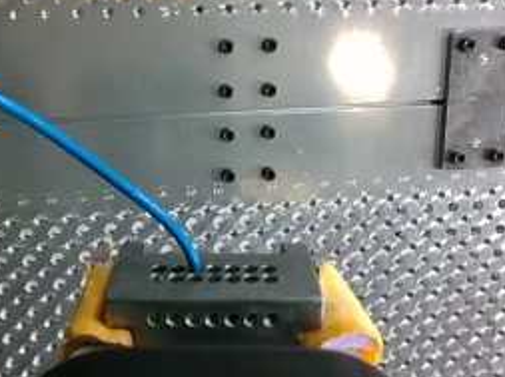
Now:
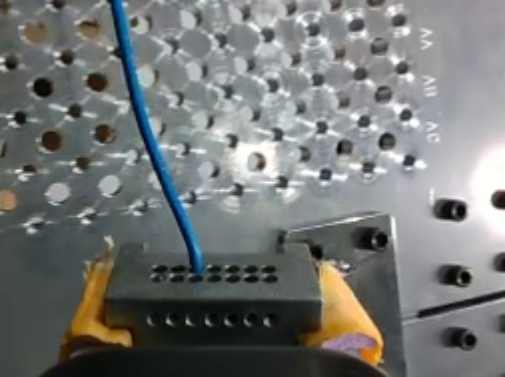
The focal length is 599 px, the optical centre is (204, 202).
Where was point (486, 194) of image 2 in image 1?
out of view
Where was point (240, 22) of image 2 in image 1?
out of view
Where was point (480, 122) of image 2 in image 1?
out of view
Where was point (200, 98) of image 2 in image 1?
out of view
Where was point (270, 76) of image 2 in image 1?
out of view
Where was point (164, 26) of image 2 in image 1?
out of view
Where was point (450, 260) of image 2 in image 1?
out of view
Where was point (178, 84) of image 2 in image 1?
out of view
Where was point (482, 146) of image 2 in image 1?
out of view
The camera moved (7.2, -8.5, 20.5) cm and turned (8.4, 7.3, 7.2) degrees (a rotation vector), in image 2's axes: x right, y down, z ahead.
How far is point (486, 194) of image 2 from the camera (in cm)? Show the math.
Match in image 1: out of view, so can't triangulate
Estimated depth ≈ 27.6 cm
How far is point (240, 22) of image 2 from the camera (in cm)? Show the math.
Match in image 1: out of view, so can't triangulate
Estimated depth ≈ 24.0 cm
